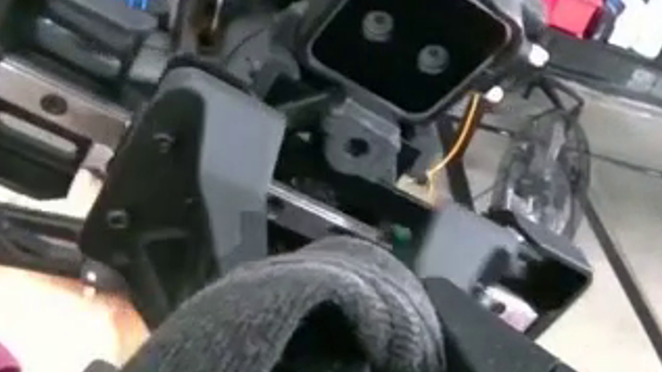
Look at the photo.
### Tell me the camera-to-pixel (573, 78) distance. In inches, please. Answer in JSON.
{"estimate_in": 146.5}

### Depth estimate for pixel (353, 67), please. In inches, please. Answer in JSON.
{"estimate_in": 7.6}

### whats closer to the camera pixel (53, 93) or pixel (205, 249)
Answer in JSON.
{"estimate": "pixel (205, 249)"}

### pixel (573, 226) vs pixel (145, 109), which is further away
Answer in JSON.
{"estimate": "pixel (573, 226)"}

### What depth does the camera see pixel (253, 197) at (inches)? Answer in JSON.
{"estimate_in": 5.7}

